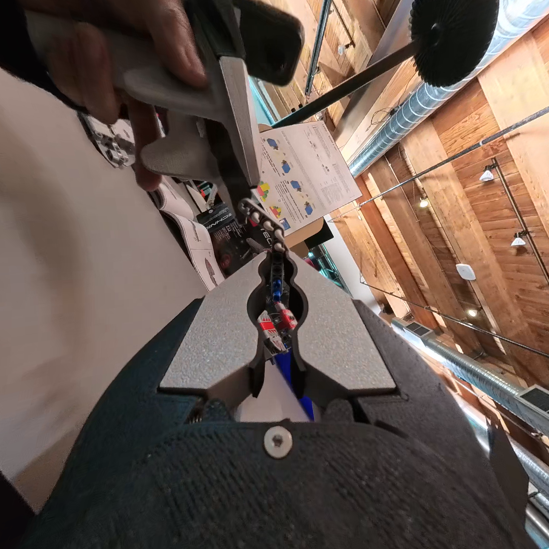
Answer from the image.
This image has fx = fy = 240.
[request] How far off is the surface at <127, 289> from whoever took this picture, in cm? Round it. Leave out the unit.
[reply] 19
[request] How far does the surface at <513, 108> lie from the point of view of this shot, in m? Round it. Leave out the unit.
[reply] 1.97
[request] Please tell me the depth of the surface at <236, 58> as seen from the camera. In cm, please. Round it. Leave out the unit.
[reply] 12
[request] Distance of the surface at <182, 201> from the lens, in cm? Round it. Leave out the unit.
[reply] 43
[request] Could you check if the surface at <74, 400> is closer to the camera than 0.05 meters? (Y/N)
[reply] N
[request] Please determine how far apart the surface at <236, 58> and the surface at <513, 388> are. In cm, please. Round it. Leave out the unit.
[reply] 485
